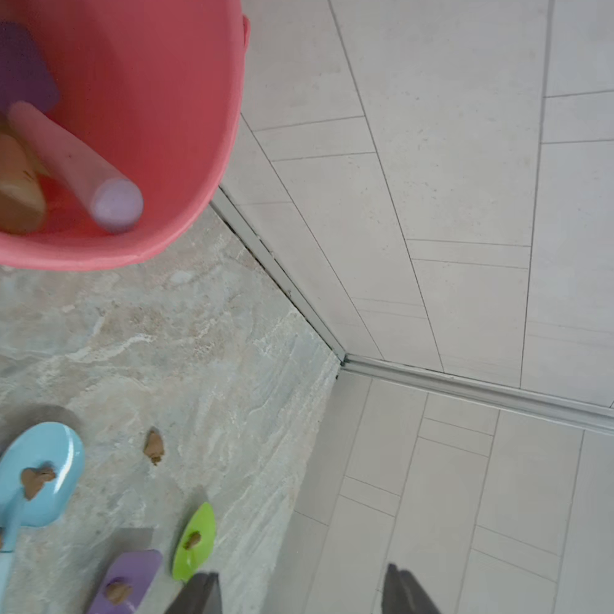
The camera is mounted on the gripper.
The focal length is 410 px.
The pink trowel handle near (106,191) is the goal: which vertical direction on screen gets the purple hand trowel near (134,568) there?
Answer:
Up.
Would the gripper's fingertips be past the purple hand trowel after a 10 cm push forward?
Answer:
Nope.
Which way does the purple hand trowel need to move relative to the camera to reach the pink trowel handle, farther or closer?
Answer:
Closer.
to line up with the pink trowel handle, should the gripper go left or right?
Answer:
Left.
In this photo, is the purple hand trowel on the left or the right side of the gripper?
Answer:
Left.
